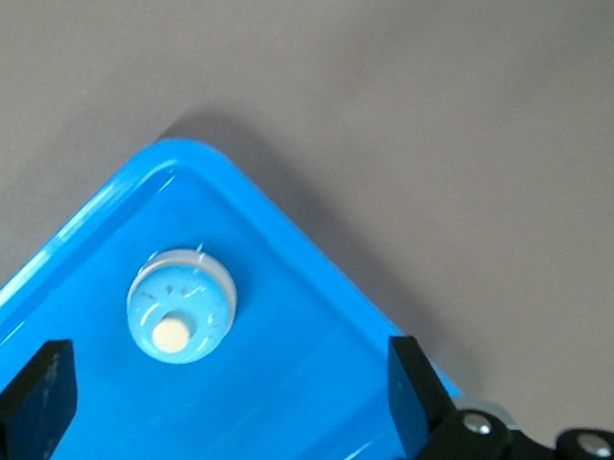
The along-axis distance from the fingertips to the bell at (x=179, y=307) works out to 12 centimeters.
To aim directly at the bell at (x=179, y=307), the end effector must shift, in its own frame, down.
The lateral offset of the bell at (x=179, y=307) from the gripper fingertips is 3 centimeters left.
